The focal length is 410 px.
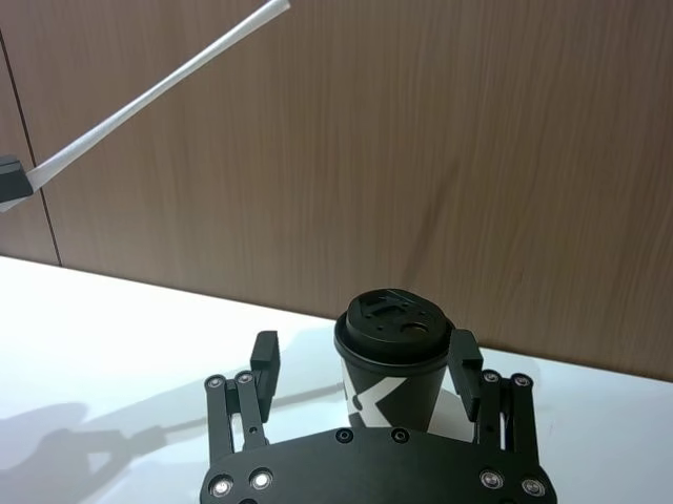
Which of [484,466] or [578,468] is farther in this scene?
[578,468]

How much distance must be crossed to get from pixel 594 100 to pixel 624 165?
6.2 cm

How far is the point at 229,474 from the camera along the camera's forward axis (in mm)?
106

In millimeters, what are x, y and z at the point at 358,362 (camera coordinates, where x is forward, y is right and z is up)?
(279, 13, -75)

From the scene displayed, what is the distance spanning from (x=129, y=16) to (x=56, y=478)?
44.5cm

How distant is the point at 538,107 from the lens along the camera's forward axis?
35.4 centimetres

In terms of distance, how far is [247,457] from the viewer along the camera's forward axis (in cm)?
11.0

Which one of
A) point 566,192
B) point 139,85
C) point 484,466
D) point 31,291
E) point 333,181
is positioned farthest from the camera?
point 31,291

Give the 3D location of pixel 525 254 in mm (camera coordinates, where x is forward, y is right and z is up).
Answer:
(404, 183, -2)

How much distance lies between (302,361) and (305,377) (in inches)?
0.99

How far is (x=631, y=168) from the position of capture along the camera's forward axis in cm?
34.9

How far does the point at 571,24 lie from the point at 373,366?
0.309 meters

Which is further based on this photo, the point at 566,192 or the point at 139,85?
the point at 139,85

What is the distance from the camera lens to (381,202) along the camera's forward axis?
0.431 m

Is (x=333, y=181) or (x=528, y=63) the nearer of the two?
(x=528, y=63)

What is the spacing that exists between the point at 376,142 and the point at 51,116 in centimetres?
43.2

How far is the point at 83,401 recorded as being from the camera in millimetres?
372

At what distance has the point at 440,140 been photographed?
39.0cm

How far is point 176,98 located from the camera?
461 millimetres

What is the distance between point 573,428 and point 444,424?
0.108 metres

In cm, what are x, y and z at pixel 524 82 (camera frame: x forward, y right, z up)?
(35.0, 15.9, 14.6)

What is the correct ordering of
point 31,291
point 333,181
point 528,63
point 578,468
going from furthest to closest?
point 31,291, point 333,181, point 528,63, point 578,468

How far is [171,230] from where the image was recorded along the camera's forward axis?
534 millimetres
